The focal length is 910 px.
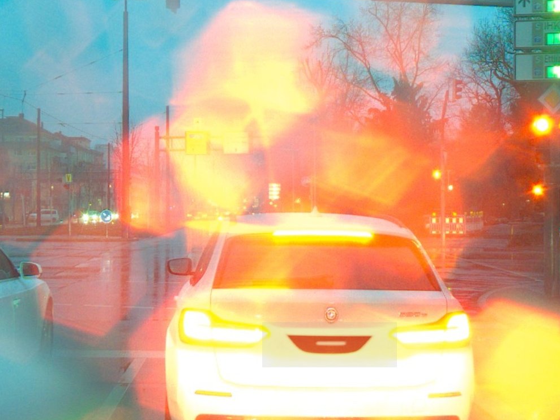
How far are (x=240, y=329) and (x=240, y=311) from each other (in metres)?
0.09

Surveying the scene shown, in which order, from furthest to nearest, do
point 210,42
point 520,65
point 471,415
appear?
point 210,42 → point 520,65 → point 471,415

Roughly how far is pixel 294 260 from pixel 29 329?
3257 millimetres

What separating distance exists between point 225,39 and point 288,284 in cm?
6480

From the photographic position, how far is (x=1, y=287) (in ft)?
22.6

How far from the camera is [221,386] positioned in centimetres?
477

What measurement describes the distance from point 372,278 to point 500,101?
40.8 ft

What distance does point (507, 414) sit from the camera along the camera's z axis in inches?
190

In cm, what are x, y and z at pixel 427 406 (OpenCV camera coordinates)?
(78, 99, 484)

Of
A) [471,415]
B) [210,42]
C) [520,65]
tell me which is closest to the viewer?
[471,415]

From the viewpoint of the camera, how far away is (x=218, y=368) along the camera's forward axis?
4.83m

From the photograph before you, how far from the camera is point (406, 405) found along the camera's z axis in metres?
4.82

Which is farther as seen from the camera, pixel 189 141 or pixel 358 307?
pixel 189 141

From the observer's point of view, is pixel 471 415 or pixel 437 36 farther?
pixel 437 36

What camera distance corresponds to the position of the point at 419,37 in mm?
16800

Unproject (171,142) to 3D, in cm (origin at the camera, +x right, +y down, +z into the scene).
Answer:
(-823, -481, 6884)

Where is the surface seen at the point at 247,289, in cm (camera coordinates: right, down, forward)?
(-18, 41, 488)

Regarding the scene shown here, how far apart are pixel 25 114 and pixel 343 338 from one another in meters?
45.2

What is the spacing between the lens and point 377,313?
15.9ft

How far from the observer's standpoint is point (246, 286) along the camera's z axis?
489cm

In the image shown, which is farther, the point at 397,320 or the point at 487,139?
the point at 487,139

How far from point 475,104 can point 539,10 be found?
1.92 m

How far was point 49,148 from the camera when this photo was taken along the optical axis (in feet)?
158
